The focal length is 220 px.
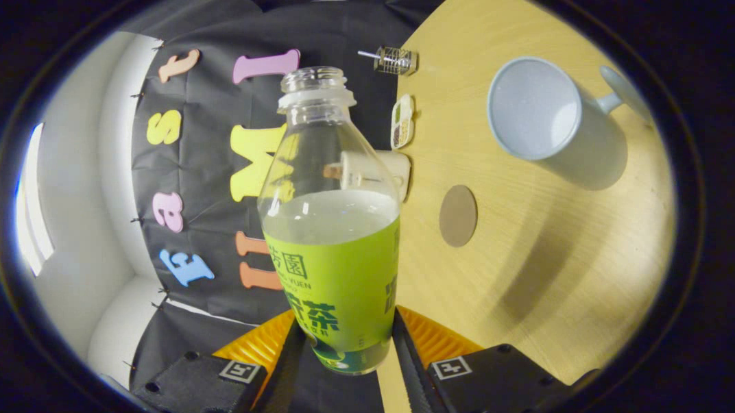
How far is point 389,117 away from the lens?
2.391 ft

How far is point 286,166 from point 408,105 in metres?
0.592

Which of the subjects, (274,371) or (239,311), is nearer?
(274,371)

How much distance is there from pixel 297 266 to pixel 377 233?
33mm

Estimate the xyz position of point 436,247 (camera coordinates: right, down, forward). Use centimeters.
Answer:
(14.5, 9.7, 44.0)

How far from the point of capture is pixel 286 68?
626mm

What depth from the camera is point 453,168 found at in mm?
398

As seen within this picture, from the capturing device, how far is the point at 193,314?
0.826 m

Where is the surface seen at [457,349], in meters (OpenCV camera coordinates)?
(0.045, 0.076, 0.075)

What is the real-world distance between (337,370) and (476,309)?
240mm

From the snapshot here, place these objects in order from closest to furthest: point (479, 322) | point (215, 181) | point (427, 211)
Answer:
point (479, 322) < point (427, 211) < point (215, 181)

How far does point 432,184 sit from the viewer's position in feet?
1.612

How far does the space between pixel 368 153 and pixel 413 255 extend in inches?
20.66

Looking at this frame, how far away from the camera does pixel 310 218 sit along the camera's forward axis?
7.2cm

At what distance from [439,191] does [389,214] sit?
15.68 inches

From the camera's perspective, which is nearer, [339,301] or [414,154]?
[339,301]

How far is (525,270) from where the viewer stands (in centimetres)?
18.9

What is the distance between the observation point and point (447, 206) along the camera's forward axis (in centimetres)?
41.3

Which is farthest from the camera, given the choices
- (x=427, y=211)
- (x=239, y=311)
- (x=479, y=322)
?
(x=239, y=311)

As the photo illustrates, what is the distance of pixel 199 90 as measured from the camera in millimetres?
591

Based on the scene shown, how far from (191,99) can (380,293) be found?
1.084 metres

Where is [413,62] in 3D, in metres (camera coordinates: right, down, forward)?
(0.128, -0.428, 0.441)

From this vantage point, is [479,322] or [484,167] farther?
[484,167]
